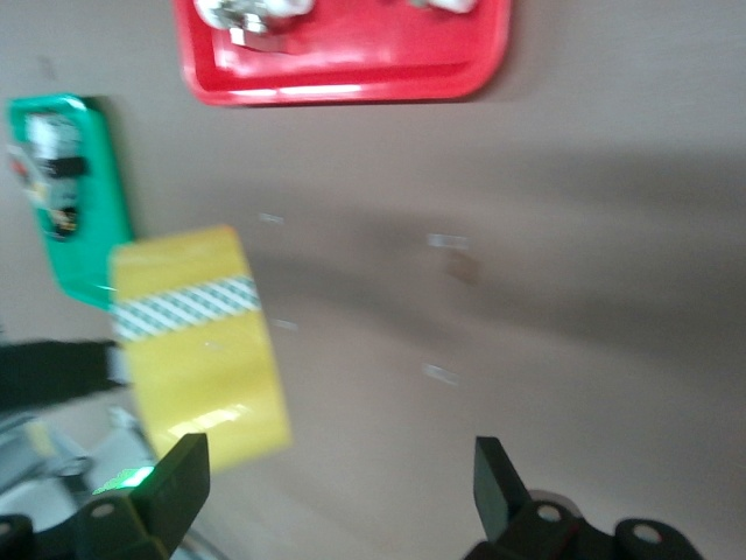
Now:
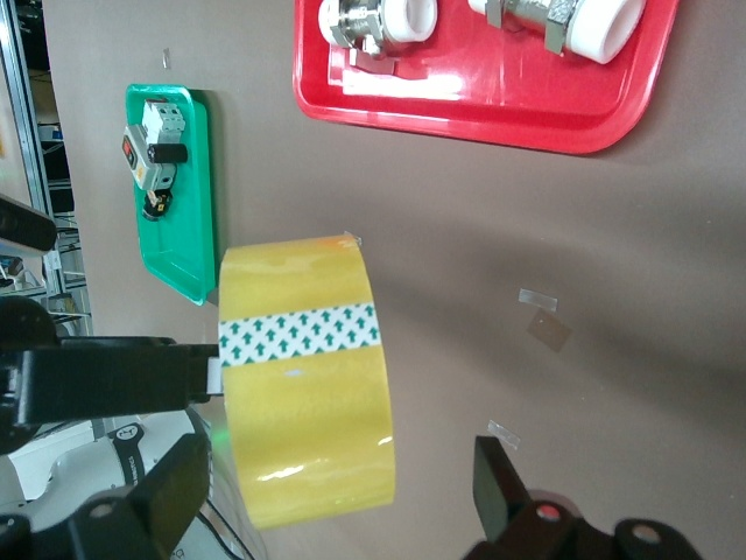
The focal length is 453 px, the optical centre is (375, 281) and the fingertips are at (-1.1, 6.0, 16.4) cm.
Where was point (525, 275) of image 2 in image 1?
[432, 221]
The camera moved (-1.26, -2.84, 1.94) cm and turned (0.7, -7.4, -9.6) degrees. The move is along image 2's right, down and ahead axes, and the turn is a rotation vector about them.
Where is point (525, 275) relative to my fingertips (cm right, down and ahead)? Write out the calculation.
In image 1: (432, 221)
Lens distortion: small
With the camera's turn undone = (432, 221) rotated by (-0.7, 7.4, 9.6) degrees = (501, 241)
Parallax in y = 241 - 275 = -34 px
Pixels from centre = 241 - 281 = -40 px
Depth = (focal length * move down - pixels from centre * move ahead) / parallax = (453 * (-2.84) - (-40) * 1.94) / (-34) = (-1286.52 - (-77.6)) / (-34) = -1208.92 / (-34) = 35.6 cm
Right of the camera = (x - centre x) * depth / focal length = (525 - 375) * 35.6 / 453 = 11.8 cm
Down from the camera = (y - centre y) * depth / focal length = (275 - 281) * 35.6 / 453 = -0.5 cm
From the fingertips = (right, down, depth) - fingertips = (11.8, -0.5, 35.6) - (-1.1, 6.0, 16.4) = (12.9, -6.5, 19.2) cm
Between the fingers? no
